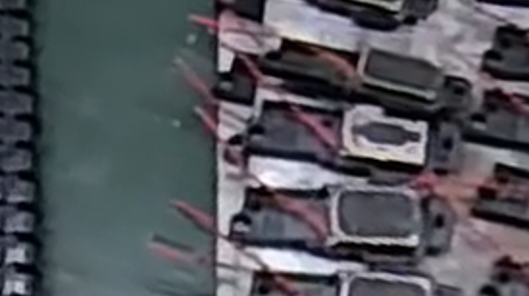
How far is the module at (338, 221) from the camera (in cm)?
26.7
